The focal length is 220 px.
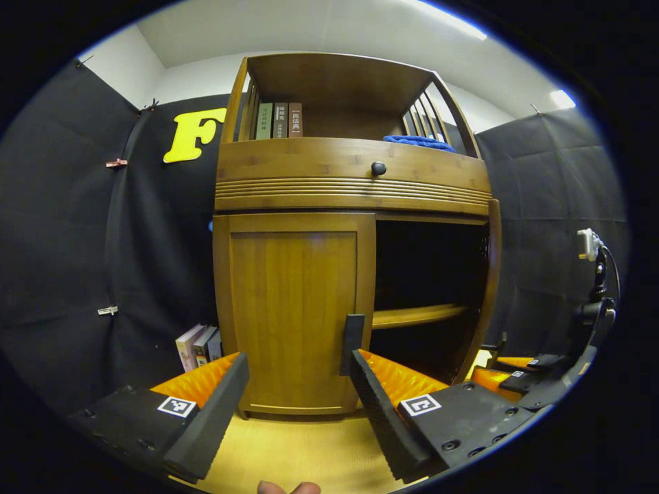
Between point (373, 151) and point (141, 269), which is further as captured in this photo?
point (141, 269)

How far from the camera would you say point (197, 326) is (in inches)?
22.24

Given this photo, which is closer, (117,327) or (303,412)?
(303,412)

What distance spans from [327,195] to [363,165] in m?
0.094

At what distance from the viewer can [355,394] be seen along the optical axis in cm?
38.6

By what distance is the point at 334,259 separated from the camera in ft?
1.186

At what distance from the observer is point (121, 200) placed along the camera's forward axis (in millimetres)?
588

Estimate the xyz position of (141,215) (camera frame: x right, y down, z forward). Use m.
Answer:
(-0.753, -0.153, 0.638)

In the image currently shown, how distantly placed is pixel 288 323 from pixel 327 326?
6.8cm

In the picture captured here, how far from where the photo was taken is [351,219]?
36.0cm

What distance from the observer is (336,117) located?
73.6cm

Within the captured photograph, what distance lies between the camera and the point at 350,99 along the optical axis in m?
0.657

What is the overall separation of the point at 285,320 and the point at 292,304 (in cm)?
3.5

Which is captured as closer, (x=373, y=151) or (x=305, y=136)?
(x=373, y=151)

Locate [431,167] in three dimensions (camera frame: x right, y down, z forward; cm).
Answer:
(20.5, -17.5, 37.2)

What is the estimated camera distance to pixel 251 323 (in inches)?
13.79

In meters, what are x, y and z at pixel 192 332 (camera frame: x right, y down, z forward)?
(-0.395, 0.290, 0.510)

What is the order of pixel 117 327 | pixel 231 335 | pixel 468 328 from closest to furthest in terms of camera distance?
pixel 231 335 → pixel 468 328 → pixel 117 327

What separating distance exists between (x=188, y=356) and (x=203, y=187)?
680 millimetres

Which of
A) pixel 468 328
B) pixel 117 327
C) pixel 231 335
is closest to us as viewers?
pixel 231 335

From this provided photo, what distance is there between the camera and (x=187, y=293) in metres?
0.709

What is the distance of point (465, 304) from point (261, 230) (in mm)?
498

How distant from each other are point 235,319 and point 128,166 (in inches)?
37.05
